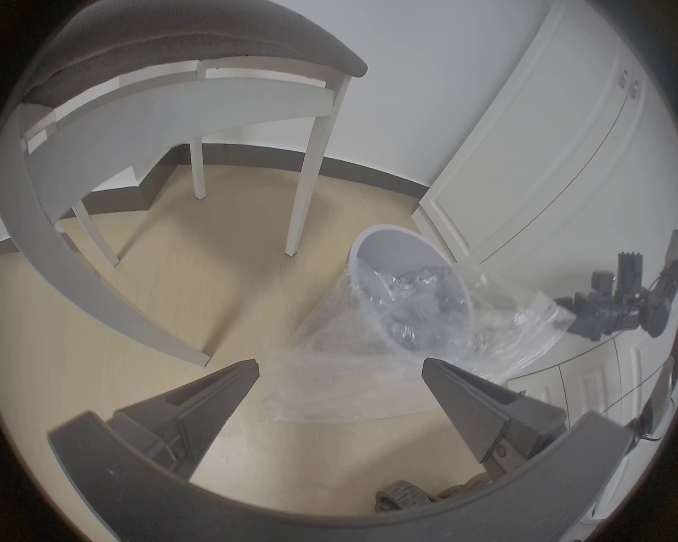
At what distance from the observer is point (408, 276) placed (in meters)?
0.34

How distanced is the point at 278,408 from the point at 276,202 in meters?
0.59

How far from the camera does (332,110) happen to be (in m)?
0.21

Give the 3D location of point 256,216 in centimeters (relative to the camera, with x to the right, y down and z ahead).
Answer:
(-25.7, -17.2, 52.4)

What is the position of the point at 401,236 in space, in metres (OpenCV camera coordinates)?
(0.112, -0.064, 0.319)

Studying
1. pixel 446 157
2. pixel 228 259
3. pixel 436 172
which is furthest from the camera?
pixel 436 172

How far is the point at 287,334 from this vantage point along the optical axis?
37.6 cm

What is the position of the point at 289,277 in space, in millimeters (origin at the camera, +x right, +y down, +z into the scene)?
(-127, 14, 454)

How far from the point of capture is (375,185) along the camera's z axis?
898 millimetres

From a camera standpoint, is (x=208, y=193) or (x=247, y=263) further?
(x=208, y=193)

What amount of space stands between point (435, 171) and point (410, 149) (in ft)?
0.77

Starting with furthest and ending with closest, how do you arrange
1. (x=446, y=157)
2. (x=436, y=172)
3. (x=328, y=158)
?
(x=436, y=172) → (x=446, y=157) → (x=328, y=158)

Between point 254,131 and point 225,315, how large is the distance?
0.66 metres

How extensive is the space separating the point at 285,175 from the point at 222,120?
2.255 ft

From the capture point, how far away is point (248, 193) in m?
0.57

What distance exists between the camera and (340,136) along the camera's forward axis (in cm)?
64.5

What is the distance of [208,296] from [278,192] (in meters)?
0.44

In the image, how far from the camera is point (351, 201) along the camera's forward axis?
74.3 cm

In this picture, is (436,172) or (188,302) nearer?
(188,302)

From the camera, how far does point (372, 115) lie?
1.912 ft

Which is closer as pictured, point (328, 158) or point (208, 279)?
point (208, 279)

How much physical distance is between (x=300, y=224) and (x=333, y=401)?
38.7 cm

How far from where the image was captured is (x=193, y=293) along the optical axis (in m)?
0.34
